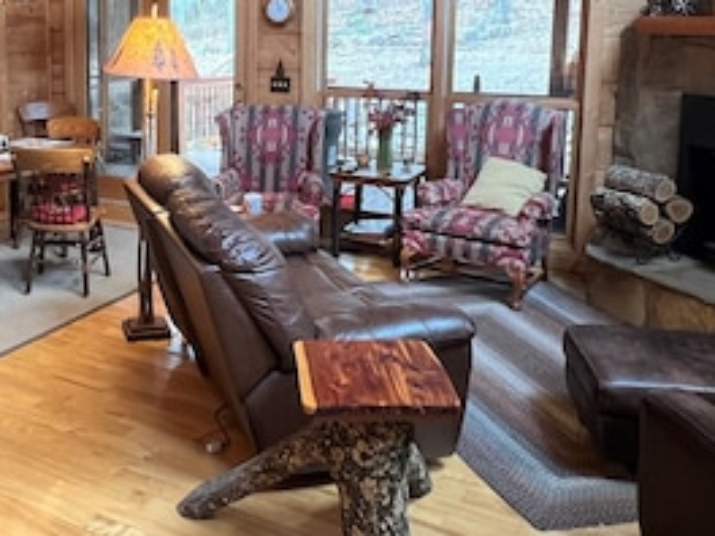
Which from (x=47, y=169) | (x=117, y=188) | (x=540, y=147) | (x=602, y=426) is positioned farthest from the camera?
(x=117, y=188)

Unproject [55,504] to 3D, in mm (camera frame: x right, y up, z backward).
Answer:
(-1044, -804, -2725)

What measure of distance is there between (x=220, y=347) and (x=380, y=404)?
753 millimetres

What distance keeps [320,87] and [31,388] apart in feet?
10.8

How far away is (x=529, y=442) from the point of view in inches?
136

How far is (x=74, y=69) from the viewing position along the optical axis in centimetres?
644

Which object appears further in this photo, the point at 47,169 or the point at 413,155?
the point at 413,155

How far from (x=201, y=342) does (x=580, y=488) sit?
146cm

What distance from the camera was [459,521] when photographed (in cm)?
292

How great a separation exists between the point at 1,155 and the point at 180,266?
2.70 meters

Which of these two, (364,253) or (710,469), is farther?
(364,253)

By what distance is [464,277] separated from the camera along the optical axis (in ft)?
17.9

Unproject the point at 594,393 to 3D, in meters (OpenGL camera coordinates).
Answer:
(0.79, -0.41, -3.07)

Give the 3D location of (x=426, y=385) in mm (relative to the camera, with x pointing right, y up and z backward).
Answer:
(173, -313, -2378)

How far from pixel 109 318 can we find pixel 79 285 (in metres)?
0.57

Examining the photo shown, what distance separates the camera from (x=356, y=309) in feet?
9.89

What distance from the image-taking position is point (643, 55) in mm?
4946

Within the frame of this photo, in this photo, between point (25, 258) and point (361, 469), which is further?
point (25, 258)

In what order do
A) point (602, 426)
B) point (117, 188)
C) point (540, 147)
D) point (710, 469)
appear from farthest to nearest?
1. point (117, 188)
2. point (540, 147)
3. point (602, 426)
4. point (710, 469)

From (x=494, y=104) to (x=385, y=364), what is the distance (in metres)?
3.32

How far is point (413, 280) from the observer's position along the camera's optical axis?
5.30m

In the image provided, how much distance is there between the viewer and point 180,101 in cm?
630

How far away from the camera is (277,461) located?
2618mm
